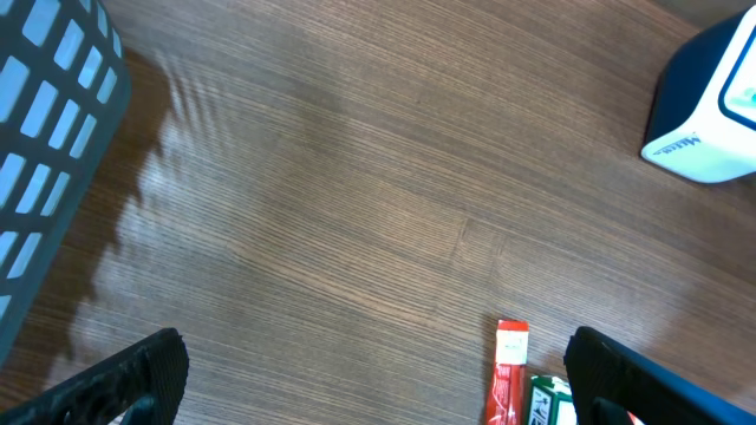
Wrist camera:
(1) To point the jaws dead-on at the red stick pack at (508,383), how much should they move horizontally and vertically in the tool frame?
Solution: right 102 mm / down 179 mm
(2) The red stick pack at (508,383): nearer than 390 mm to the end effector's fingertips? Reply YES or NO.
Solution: YES
